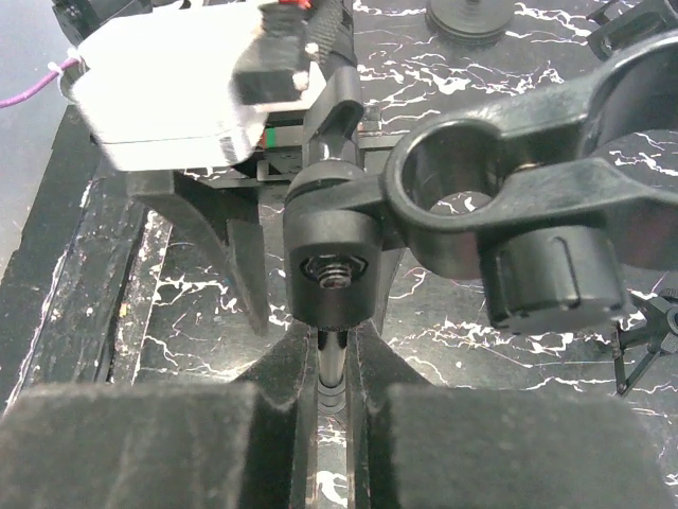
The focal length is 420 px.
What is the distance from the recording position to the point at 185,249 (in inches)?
16.40

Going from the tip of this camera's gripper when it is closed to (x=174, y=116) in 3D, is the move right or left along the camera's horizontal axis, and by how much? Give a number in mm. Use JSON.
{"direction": "left", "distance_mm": 39}

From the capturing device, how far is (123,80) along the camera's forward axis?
97mm

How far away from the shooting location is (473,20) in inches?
20.07

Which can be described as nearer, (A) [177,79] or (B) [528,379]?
(A) [177,79]

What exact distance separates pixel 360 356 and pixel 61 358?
394 millimetres

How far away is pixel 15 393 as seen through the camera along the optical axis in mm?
365

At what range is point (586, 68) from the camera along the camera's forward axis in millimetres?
496

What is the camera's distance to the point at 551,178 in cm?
6.2

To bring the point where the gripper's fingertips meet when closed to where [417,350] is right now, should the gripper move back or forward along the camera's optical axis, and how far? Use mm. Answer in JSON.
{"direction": "forward", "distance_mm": 226}

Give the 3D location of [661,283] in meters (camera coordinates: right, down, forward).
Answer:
(0.308, 0.024, 0.393)

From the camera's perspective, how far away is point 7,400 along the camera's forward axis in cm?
36.3

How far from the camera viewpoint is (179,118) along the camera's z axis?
10.1cm

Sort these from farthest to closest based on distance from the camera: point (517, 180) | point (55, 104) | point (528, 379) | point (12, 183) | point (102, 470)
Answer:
point (55, 104)
point (12, 183)
point (528, 379)
point (517, 180)
point (102, 470)

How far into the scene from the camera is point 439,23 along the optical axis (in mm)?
517

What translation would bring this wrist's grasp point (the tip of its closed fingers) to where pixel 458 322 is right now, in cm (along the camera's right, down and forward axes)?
(11.1, 3.9, 23.4)

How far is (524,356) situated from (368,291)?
1.096 feet

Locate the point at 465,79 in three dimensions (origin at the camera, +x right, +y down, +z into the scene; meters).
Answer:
(0.151, -0.214, 0.493)

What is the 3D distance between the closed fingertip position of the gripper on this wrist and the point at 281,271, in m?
0.263

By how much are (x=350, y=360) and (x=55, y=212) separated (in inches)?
18.14

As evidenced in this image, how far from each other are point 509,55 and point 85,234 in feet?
1.734

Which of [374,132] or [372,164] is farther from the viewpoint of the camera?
[374,132]

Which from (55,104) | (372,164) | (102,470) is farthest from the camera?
(55,104)

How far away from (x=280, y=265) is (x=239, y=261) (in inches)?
7.80

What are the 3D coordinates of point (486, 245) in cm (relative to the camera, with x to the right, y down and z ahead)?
(2.3, -0.2, 6.5)

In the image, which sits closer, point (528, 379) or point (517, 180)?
point (517, 180)

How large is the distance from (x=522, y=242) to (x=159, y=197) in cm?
14.3
